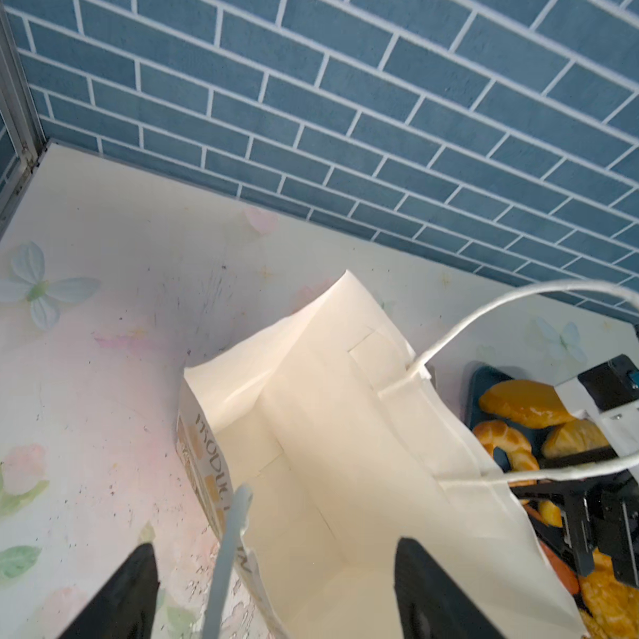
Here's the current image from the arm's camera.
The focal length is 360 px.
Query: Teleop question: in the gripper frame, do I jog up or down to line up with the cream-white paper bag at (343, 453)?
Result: down
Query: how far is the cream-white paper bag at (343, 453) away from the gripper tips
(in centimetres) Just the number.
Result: 23.2
